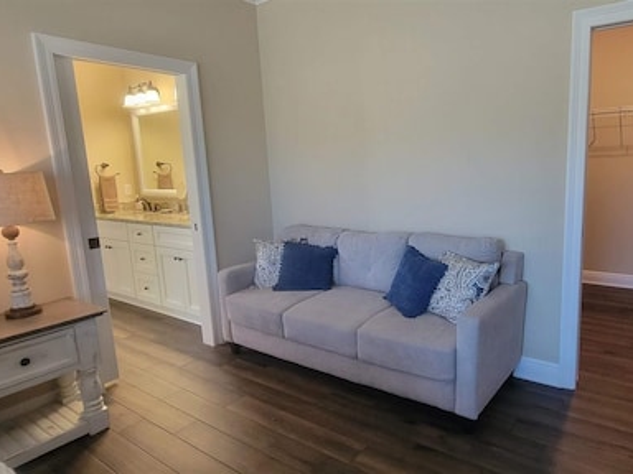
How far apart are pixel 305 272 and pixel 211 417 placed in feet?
3.35

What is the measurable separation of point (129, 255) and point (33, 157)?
6.51 feet

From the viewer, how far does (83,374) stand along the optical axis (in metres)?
2.47

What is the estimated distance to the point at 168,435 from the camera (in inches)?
95.2

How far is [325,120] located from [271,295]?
1307 mm

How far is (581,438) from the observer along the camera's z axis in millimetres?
2025

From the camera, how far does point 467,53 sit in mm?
2551

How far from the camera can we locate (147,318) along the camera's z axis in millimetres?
4268

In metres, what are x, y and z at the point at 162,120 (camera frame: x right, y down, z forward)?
(-1.47, -1.13, 4.75)

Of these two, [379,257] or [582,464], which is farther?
[379,257]

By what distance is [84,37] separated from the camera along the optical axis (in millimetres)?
2768

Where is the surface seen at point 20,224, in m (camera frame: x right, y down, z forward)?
(-1.43, -0.06, 2.48)

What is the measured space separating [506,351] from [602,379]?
720mm

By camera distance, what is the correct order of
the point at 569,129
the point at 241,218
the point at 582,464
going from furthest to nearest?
1. the point at 241,218
2. the point at 569,129
3. the point at 582,464

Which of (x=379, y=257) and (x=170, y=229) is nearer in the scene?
(x=379, y=257)

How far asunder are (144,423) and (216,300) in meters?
1.16

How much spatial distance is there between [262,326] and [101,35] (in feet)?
6.34

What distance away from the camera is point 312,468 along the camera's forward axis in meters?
2.06

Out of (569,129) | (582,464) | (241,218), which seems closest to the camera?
(582,464)

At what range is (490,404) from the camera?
240 cm

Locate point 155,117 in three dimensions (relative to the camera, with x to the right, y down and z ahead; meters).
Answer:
(-1.54, -1.17, 4.79)

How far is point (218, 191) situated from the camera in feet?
11.5

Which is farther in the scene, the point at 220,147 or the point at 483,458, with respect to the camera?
the point at 220,147
